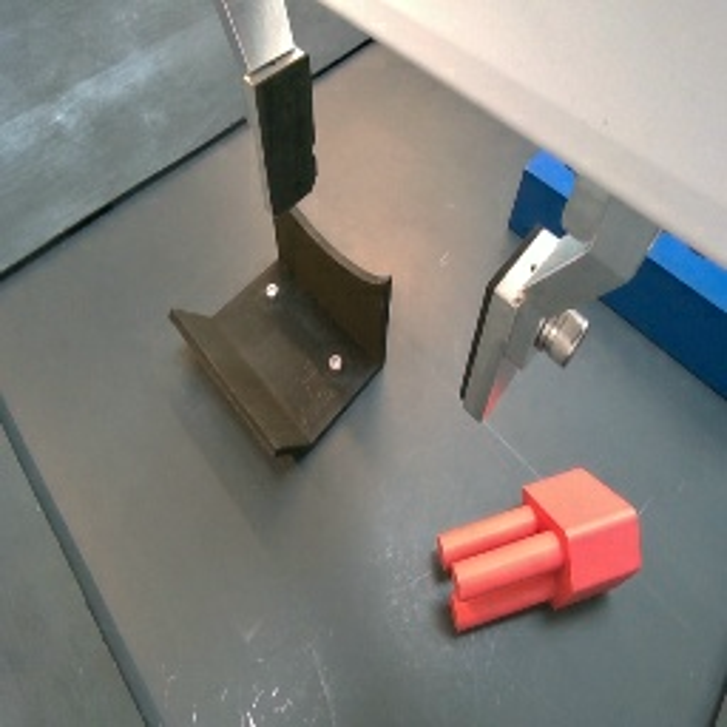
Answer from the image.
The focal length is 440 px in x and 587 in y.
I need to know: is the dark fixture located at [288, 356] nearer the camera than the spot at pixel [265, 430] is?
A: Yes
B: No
B
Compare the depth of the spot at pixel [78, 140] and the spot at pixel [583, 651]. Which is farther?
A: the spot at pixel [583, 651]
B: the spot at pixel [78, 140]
B
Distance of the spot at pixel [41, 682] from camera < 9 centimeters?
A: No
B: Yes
A
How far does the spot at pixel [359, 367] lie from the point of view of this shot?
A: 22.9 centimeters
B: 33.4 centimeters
B
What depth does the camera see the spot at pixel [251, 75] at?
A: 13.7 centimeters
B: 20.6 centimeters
A
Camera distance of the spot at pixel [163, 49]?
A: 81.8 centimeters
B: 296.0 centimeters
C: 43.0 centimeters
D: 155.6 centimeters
C
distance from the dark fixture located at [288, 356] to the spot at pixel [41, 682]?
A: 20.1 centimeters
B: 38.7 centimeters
A
